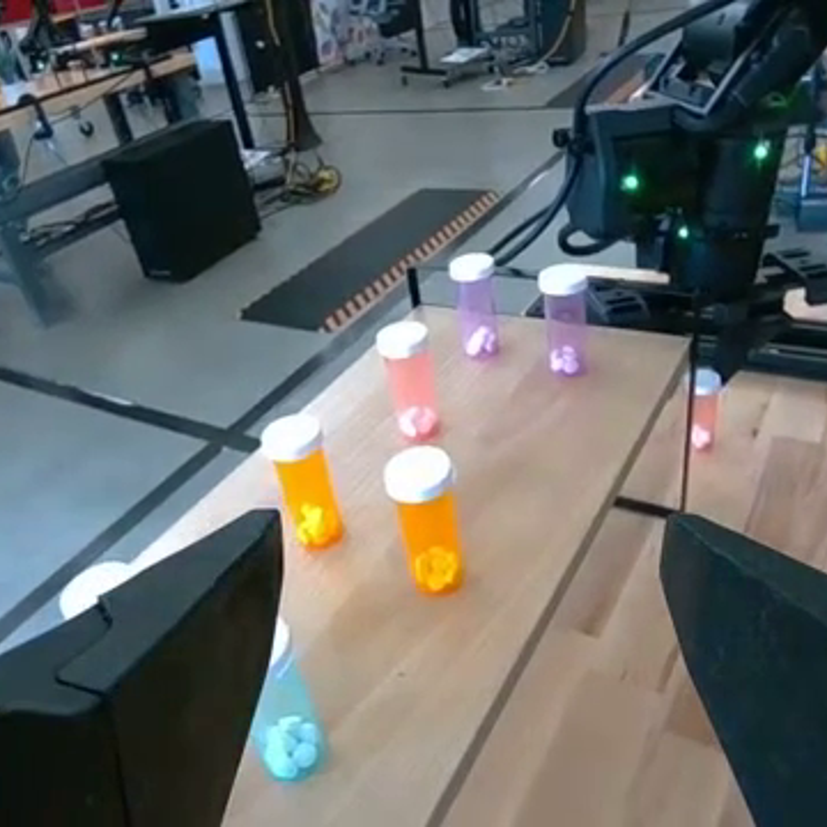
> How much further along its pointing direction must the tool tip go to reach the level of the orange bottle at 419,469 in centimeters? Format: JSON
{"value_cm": 16.9}
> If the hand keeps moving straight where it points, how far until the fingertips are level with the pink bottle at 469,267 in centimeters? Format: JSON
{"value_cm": 35.4}
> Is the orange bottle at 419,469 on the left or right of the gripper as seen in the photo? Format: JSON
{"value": "left"}
